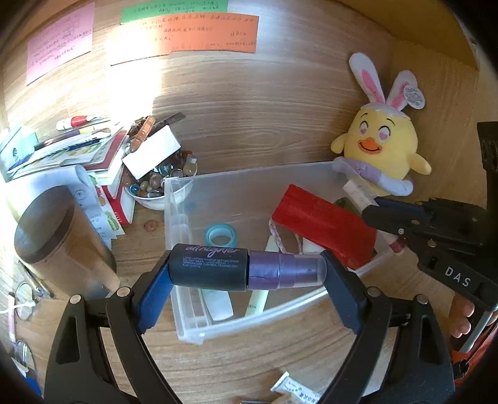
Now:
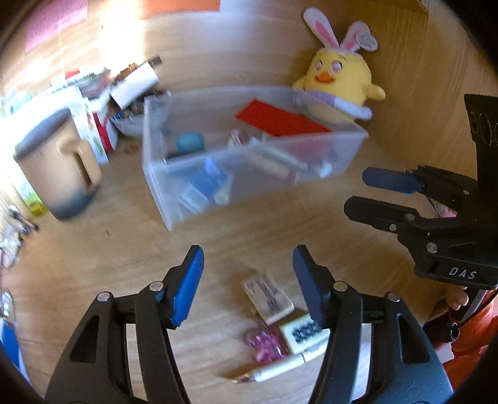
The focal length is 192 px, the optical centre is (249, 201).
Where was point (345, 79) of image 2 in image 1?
[392, 149]
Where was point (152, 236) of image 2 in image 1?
[181, 347]
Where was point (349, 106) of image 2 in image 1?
[393, 183]
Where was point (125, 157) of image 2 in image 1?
[144, 232]
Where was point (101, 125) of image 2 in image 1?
[114, 198]
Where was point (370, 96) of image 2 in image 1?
[414, 168]
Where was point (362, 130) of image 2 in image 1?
hidden
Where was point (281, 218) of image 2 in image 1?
[311, 334]
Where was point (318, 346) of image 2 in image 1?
out of view
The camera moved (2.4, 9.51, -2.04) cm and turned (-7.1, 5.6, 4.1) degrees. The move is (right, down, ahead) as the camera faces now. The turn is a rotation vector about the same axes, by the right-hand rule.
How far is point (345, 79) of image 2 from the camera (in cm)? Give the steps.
In image 1: (392, 149)
Lens distortion: too large to triangulate
Depth ≈ 27.0 cm
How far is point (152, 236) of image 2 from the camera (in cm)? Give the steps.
In image 1: (181, 347)
Lens distortion: too large to triangulate
Depth ≈ 16.7 cm
